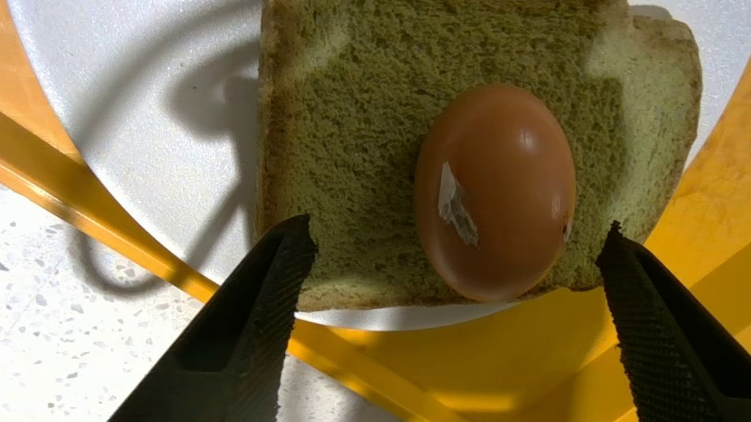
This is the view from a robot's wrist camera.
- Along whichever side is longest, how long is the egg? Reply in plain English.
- Roughly 54 mm at its longest.
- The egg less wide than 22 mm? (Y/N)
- N.
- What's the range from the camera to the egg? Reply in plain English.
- 107 mm or so.
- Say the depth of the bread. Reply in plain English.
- Close to 128 mm.
